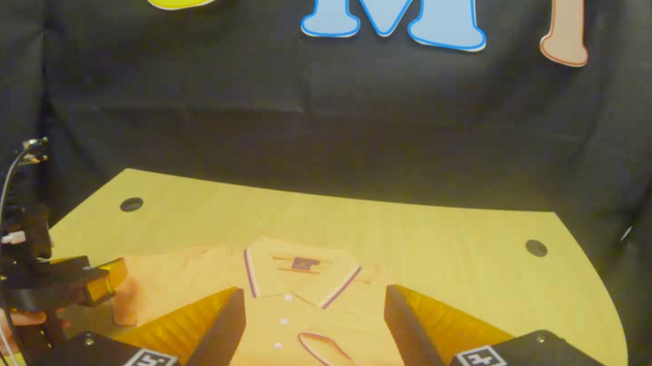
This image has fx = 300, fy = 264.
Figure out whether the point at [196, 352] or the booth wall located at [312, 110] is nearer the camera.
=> the point at [196, 352]
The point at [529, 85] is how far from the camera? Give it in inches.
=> 17.6 in
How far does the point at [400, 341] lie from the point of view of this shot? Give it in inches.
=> 4.5 in
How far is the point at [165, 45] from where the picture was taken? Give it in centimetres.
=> 49.5 cm
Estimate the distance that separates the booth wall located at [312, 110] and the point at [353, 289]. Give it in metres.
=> 0.377 m
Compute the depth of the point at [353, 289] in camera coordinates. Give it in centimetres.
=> 37.8 cm
